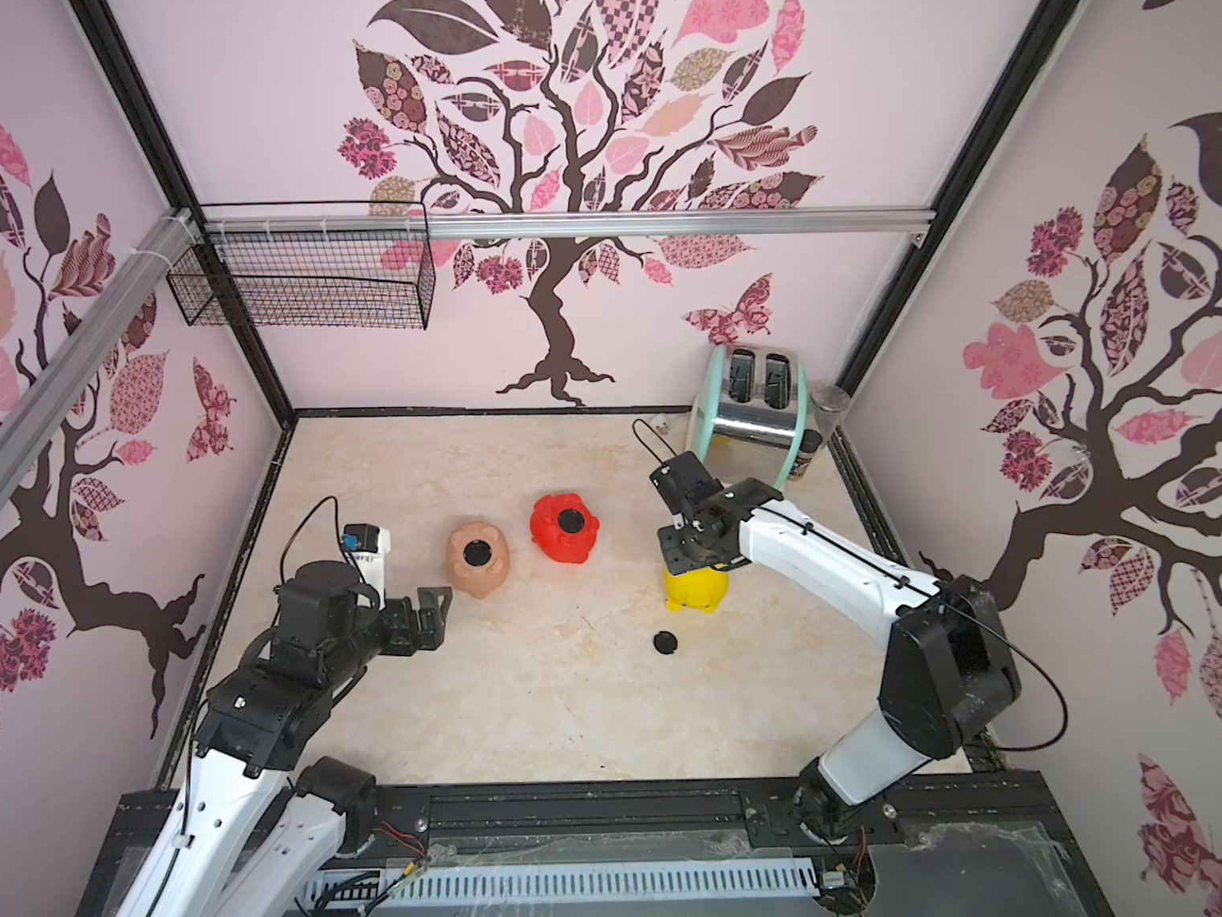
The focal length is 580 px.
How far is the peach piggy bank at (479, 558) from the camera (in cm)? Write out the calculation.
Actual size ≈ 12.9 cm
Opposite edges: (479, 519), (479, 598)
Size in the image = 598 − 519 = 79 px
Distance from the camera = focal length × actual size ÷ size in the image = 580 × 12.9 ÷ 79 = 94.7 cm
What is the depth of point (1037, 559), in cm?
78.7
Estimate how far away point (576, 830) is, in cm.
75.2
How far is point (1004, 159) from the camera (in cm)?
84.7
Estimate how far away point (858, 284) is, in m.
1.096
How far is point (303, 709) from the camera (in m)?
0.477
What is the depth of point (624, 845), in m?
0.740
